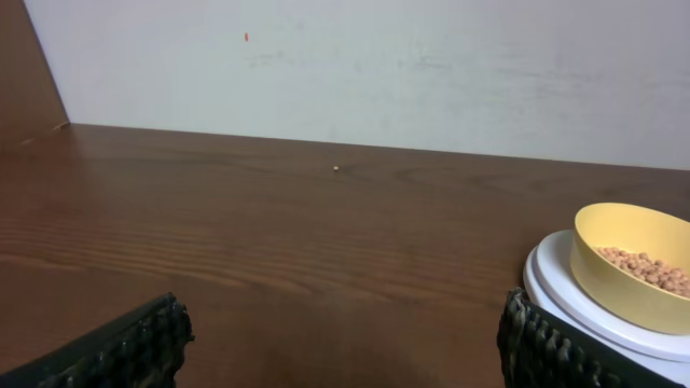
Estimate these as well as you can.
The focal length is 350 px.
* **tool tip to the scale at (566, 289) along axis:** 15 cm
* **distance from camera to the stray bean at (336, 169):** 53 cm
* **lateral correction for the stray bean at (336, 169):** left
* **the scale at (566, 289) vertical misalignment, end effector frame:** down by 12 cm
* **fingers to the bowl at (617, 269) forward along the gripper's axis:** 12 cm
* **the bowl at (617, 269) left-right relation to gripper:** right
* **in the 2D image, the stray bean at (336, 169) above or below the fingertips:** above
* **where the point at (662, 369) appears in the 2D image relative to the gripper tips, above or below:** below
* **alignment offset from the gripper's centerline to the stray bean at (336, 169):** left by 2 cm and down by 13 cm
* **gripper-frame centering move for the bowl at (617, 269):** right by 19 cm and down by 8 cm
